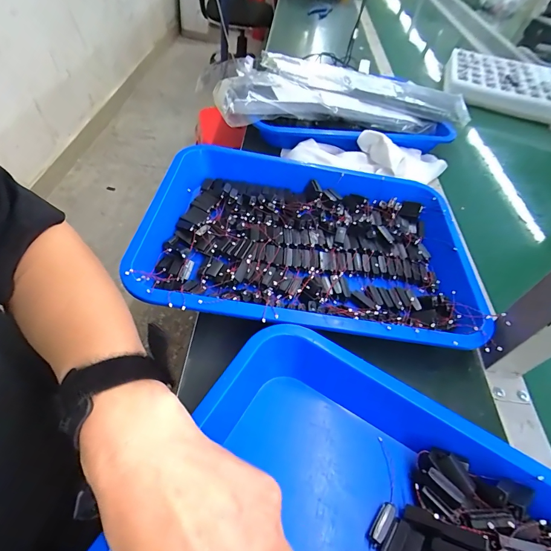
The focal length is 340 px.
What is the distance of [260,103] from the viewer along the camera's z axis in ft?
1.70

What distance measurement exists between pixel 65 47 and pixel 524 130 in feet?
5.26

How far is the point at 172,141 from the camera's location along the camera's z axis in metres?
1.70

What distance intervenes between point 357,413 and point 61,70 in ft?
5.45

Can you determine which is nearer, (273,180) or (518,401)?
(518,401)

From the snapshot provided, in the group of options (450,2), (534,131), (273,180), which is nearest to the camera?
(273,180)

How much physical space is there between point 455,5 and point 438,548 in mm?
2277

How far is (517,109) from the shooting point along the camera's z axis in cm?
79.1

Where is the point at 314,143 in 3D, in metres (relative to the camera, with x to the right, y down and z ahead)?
(0.062, -0.211, 0.545)

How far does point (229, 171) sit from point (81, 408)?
0.37 metres

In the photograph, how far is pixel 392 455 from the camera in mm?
286

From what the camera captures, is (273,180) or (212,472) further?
(273,180)

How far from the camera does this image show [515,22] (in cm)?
169.6

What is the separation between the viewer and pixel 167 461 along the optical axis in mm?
173

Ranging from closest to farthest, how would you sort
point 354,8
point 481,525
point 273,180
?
point 481,525 < point 273,180 < point 354,8

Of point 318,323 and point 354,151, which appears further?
point 354,151

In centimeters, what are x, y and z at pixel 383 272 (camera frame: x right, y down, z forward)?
(12.9, -0.3, 40.6)

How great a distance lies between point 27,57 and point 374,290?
145.8 cm

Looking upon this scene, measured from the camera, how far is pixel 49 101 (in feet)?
4.28

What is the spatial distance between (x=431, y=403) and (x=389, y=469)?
0.07 m

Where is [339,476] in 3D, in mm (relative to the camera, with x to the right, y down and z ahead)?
(51, 161, 272)

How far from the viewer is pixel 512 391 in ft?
1.13

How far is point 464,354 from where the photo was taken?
359 millimetres
